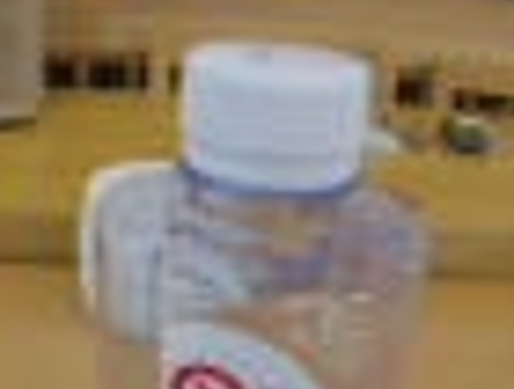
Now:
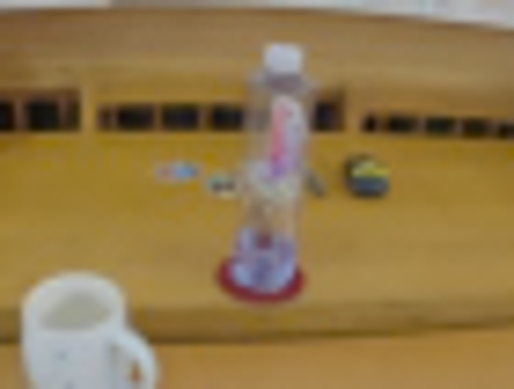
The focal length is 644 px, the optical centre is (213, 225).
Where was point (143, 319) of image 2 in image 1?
hidden
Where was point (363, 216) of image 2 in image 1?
[467, 171]
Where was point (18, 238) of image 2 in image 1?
[78, 163]
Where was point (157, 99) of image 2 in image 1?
hidden
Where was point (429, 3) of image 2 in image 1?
out of view
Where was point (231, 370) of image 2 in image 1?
hidden
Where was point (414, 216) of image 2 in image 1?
out of view
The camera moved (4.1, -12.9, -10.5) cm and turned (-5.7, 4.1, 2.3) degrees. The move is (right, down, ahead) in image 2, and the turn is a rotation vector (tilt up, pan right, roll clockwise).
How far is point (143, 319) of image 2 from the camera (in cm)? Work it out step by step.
In image 1: hidden, so can't triangulate
Depth by eye ≈ 61.5 cm
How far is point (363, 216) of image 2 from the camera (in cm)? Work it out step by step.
In image 1: (467, 171)
Lens distortion: too large to triangulate
Depth by eye ≈ 78.2 cm
